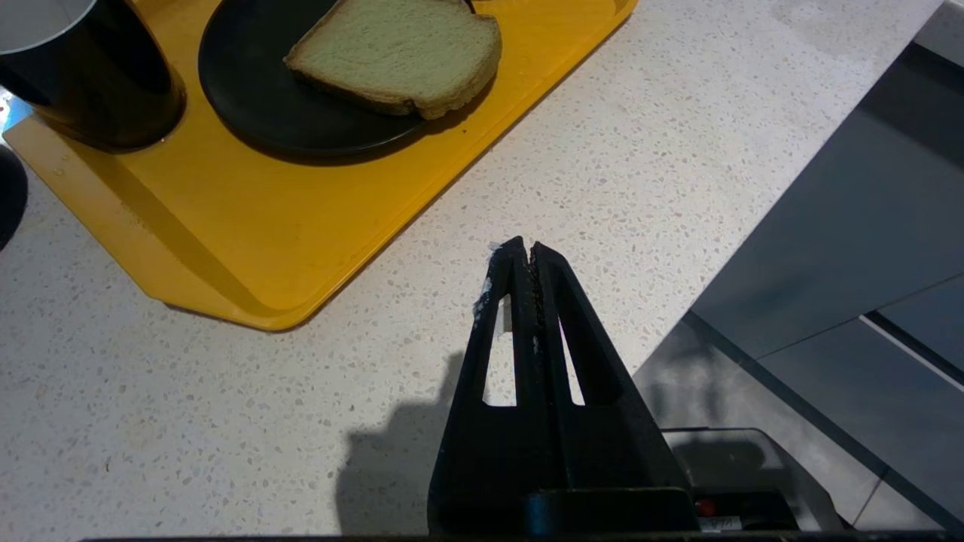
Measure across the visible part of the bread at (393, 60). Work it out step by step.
True span ≈ 15.2 cm
Edges: (283, 60), (499, 60)
Span in the image = 499 - 283 = 216 px
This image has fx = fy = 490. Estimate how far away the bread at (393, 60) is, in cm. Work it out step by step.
Depth = focal length × true span / span in the image = 490 × 15.2 / 216 = 34.5 cm
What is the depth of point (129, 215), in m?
0.304
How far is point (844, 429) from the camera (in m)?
0.969
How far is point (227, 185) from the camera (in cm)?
33.5
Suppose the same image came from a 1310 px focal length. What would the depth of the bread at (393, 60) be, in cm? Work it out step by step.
Depth = focal length × true span / span in the image = 1310 × 15.2 / 216 = 92.2 cm
